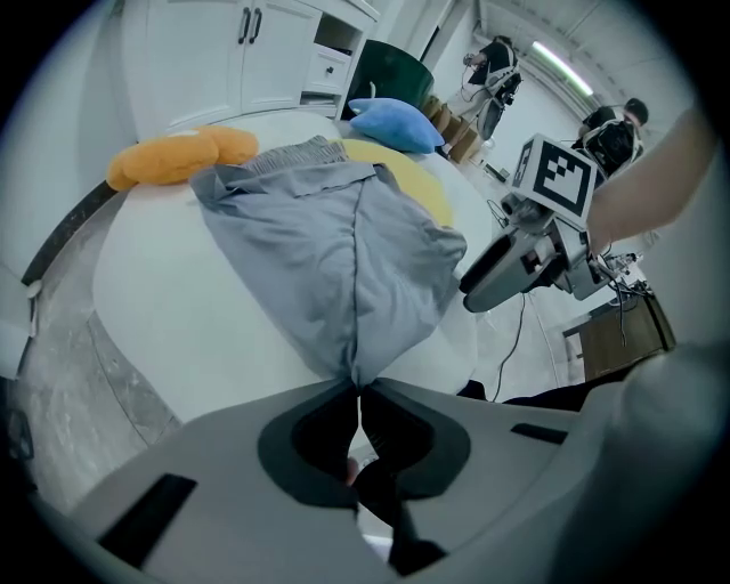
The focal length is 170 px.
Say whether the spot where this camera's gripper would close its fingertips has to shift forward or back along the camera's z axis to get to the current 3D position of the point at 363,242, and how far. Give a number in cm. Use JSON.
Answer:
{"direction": "forward", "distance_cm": 7.5}

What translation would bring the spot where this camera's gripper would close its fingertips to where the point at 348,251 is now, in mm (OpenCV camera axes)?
(-22, -97, 62)

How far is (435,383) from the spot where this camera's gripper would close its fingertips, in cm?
10.2

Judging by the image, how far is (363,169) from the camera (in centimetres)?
21.5

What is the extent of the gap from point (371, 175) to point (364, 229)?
0.10 m

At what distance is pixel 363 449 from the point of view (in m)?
0.12

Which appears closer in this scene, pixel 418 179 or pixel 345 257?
pixel 345 257

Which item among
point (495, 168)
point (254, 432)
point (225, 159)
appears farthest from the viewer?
point (495, 168)

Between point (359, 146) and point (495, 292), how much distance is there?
388 mm

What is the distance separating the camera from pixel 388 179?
0.23 metres

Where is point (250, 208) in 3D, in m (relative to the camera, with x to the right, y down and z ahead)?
(-0.117, -0.090, 0.150)

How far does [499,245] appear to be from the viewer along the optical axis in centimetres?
18.7

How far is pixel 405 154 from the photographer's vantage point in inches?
16.96

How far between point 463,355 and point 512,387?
23.18 inches

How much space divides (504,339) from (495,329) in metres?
0.07

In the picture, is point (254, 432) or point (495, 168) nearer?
point (254, 432)

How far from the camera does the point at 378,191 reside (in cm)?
22.3

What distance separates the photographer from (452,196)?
35.9cm

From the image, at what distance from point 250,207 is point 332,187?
105 millimetres

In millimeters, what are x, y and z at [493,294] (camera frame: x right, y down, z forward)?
(136, 0, 154)

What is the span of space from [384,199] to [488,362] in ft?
2.00

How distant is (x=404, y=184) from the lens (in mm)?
294

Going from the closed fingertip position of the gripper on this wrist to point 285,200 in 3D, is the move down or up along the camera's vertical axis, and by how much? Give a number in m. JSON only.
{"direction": "up", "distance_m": 0.161}

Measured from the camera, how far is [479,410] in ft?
0.18

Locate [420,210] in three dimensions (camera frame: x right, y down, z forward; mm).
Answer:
(88, -129, 240)

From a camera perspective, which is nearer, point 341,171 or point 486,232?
point 341,171

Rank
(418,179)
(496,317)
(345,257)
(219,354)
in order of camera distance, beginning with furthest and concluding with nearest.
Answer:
(496,317) > (418,179) > (345,257) > (219,354)
